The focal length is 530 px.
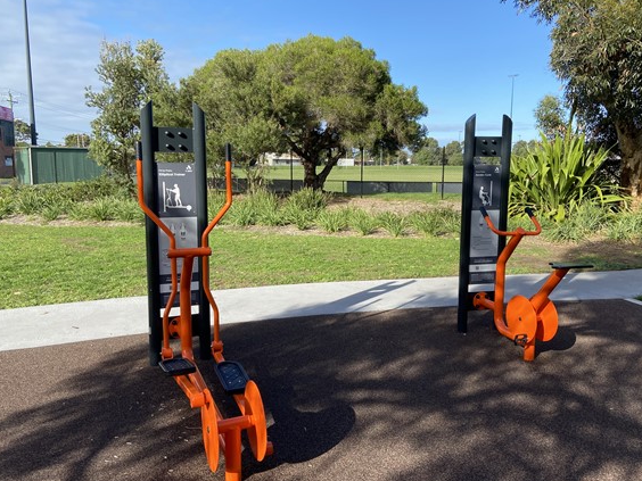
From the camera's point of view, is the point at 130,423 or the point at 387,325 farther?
the point at 387,325

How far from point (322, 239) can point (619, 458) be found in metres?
8.32

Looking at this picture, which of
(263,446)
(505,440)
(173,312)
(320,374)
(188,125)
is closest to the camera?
(263,446)

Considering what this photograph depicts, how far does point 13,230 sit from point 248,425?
11197 millimetres

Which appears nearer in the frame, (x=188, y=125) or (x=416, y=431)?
(x=416, y=431)

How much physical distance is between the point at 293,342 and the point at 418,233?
7.70m

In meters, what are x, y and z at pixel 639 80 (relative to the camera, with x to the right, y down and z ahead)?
(6.49, -3.28, 10.68)

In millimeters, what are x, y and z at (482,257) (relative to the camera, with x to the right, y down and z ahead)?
(1544, 163, 5056)

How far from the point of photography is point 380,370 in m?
4.09

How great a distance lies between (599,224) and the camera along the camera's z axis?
1145 cm

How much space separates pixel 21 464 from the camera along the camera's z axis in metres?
2.83

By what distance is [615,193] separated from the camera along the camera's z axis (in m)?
13.3

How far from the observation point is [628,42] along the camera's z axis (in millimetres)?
10080

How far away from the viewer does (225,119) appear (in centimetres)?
1598

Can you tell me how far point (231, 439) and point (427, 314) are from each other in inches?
133

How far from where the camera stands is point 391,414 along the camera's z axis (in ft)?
11.1

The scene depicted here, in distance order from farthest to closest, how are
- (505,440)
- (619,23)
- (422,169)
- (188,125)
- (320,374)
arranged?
(422,169) > (188,125) > (619,23) > (320,374) > (505,440)

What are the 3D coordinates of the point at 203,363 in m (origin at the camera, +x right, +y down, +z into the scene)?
(-0.94, 0.98, 4.28)

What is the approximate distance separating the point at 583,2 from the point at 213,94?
10.1 m

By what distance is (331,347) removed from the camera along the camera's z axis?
15.1 feet

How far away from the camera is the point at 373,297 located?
6316mm

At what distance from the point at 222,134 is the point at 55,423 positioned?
13.2 metres
